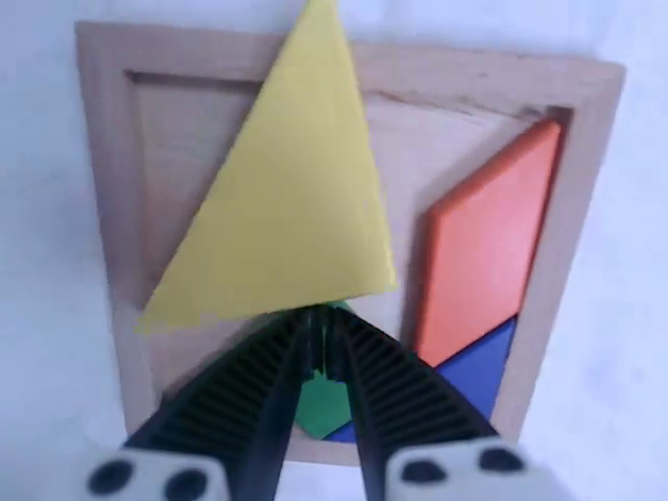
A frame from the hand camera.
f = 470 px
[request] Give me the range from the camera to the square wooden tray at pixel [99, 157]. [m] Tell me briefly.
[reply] About 0.115 m.
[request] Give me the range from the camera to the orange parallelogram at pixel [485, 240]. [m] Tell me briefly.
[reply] About 0.117 m.
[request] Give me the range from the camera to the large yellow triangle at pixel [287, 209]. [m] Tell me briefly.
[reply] About 0.112 m.
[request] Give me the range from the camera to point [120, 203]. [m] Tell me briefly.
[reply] About 0.119 m.
